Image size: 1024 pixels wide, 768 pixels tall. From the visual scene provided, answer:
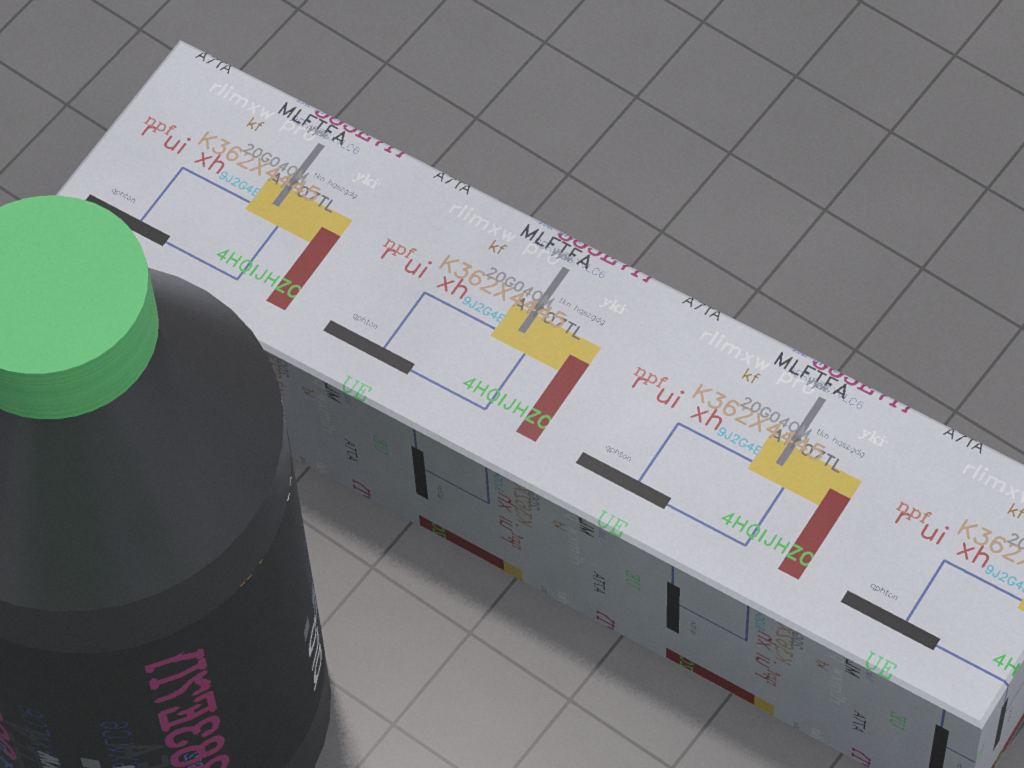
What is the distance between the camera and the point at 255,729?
595 mm

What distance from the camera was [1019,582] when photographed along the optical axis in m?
0.603

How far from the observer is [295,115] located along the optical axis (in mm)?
655

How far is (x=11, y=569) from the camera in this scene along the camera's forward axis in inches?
21.14

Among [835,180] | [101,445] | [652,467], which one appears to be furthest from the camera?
[835,180]

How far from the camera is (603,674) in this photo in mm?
640

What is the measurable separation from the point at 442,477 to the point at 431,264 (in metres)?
0.038

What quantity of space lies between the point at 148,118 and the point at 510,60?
0.084 meters

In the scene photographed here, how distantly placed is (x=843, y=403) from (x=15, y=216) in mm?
165

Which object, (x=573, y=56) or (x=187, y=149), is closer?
(x=187, y=149)

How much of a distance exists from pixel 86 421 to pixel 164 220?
0.411 ft

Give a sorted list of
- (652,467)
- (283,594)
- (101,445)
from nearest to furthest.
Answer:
1. (101,445)
2. (283,594)
3. (652,467)

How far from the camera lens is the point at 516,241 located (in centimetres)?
64.0

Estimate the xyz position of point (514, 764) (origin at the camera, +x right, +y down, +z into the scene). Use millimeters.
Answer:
(0, 66, 631)

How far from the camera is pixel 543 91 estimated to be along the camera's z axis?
0.703 metres

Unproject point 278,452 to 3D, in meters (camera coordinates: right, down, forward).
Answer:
(-0.036, 0.010, 0.551)

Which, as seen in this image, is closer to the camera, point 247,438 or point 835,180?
point 247,438

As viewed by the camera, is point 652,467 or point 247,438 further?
point 652,467

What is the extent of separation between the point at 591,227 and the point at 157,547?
17.3cm

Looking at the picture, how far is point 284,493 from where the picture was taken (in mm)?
560

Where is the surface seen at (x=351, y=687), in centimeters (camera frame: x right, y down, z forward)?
(-2.8, 5.4, 64.0)

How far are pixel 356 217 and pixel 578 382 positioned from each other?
5.2 cm

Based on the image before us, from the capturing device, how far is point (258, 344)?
56.0cm
